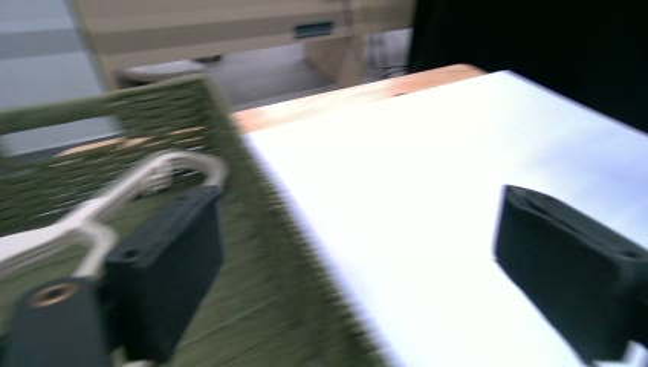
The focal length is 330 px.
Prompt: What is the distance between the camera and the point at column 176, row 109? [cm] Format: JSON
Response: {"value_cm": 32.2}

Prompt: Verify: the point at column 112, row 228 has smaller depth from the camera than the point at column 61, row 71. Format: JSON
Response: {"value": true}

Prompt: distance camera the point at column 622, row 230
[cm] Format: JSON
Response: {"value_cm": 36.5}

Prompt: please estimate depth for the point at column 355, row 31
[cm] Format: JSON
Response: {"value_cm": 167.2}

